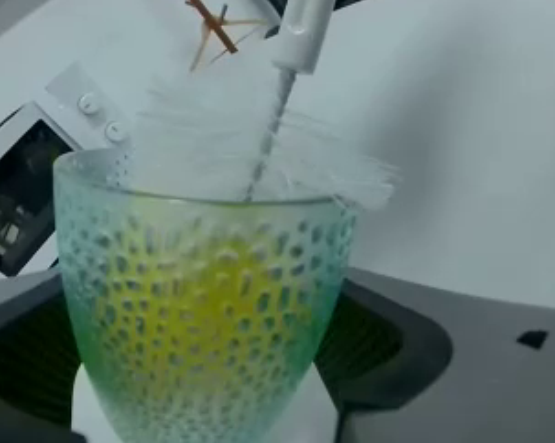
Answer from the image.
(1) How far is it from pixel column 77, row 127 over to pixel column 228, row 381, in inches? No need to be exact.
Solution: 19 in
(2) How far away does pixel column 165, row 0 sit from the point where this was shot, in inches? No need to be exact.
Solution: 32 in
(3) So how far away from us is pixel column 424, row 94 in this picture, in inches? No need to be exact.
Solution: 10 in
(4) what depth is pixel column 77, row 127 at
Report lengths in inches. No need to be exact.
Solution: 15 in
(5) What depth would a depth sensor at the camera report for pixel column 279, row 370, in inches? No need to be exact.
Solution: 4 in
(6) Please report the distance between the lens and pixel column 167, row 52. Report lengths in inches. No need to be exact.
Solution: 34 in
(7) What's the z-distance of pixel column 228, row 381 from the camera, in inches? No need to be exact.
Solution: 3 in
